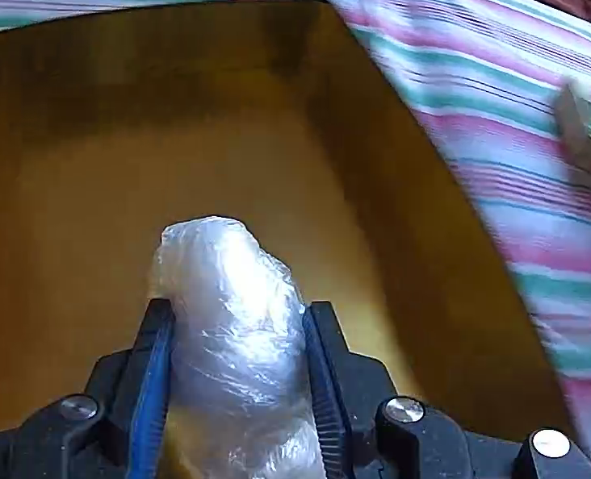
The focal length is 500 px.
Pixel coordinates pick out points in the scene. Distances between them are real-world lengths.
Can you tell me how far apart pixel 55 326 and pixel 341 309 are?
12.8 centimetres

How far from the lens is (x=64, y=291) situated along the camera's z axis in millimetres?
200

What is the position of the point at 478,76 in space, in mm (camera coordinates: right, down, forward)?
(142, -119, 345)

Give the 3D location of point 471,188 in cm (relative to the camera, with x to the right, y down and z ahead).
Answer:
(10.7, -2.9, 28.5)

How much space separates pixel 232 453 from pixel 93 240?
137 millimetres

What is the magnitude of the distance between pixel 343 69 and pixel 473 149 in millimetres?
105

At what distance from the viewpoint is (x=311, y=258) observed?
0.778ft

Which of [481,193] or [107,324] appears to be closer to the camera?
[107,324]

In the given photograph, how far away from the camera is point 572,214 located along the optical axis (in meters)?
0.298

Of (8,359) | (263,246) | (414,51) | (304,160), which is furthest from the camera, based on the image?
(414,51)

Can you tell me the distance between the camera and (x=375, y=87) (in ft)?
0.789

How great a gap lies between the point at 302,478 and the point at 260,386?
1.26 inches

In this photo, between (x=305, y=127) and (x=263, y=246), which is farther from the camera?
(x=305, y=127)

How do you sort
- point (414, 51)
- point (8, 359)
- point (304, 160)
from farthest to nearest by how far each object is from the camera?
point (414, 51) → point (304, 160) → point (8, 359)

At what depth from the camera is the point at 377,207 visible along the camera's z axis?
0.260 m

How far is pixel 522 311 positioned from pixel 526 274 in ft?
0.280

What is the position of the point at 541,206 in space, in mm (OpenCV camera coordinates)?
(159, -17, 292)

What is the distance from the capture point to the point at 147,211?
22.8 centimetres

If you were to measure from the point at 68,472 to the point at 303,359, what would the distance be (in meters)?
0.066

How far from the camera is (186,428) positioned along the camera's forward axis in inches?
4.53

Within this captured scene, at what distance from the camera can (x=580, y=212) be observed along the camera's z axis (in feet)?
0.989

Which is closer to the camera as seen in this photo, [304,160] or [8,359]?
[8,359]

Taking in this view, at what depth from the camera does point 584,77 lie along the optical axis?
15.95 inches
